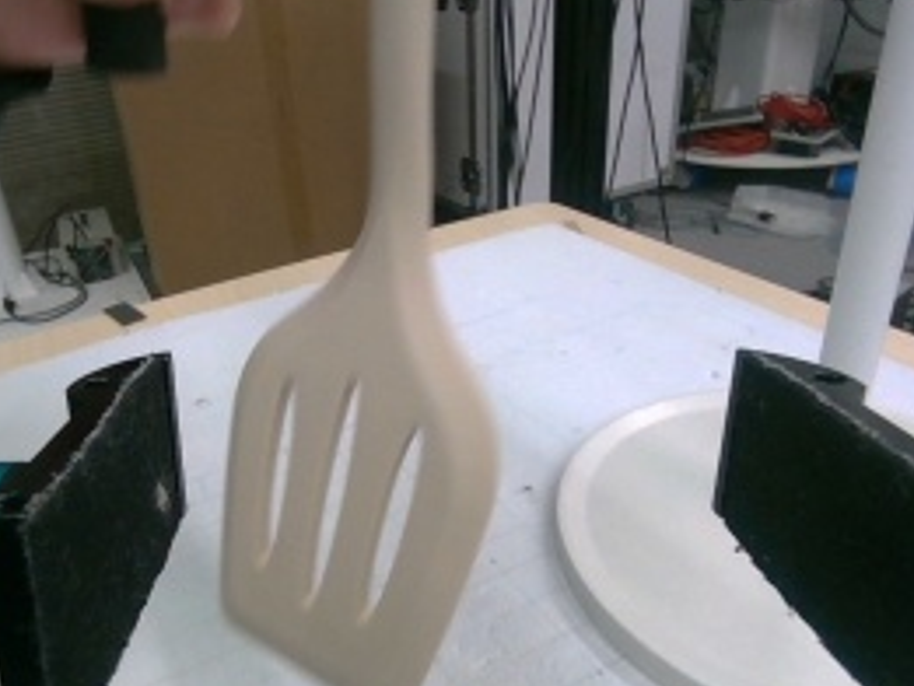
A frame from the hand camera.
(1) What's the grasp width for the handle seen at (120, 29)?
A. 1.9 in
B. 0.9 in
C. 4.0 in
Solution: B
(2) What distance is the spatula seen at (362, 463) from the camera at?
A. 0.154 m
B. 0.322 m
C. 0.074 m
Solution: A
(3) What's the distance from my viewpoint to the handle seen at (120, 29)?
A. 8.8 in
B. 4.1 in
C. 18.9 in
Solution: A
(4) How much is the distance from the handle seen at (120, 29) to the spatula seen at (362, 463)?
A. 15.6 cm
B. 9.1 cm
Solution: A
